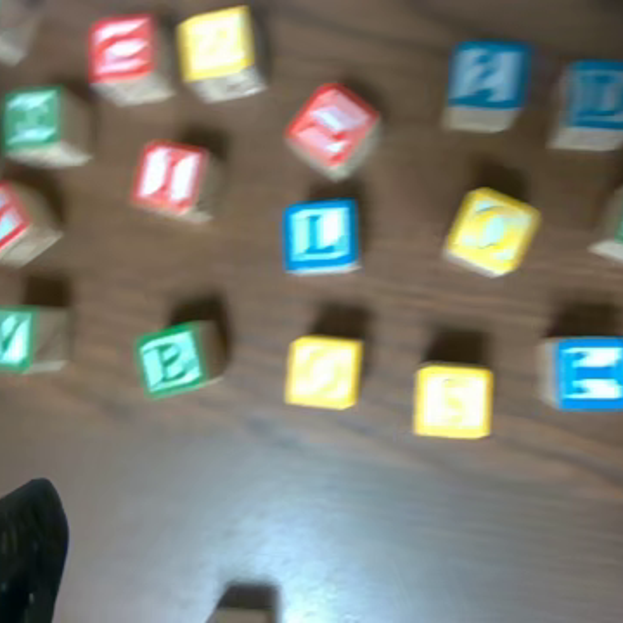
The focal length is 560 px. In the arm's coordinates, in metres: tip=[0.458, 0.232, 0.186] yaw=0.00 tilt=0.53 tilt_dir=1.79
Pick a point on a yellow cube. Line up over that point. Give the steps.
Yellow cube: at (454, 386)
Where the gripper would land: (380, 409)
Error right in the picture ≈ 0.034 m
Error up in the picture ≈ 0.013 m
Picture right, in the arm's axes = (cos(yaw), sin(yaw)) = (cos(0.00), sin(0.00)) = (1.000, 0.000)
Picture up, in the arm's axes = (-sin(yaw), cos(yaw)) = (0.000, 1.000)
Move = error right × picture right + error up × picture up = 0.034 × (1.000, 0.000) + 0.013 × (0.000, 1.000) = (0.034, 0.013) m
Goal = tip + move = (0.458, 0.232) + (0.034, 0.013) = (0.492, 0.245) m
Distance to move = √(0.034² + 0.013²) = 0.036 m
Lined up before the move (within 0.02 m)? 0.036 ≥ 0.02, so no
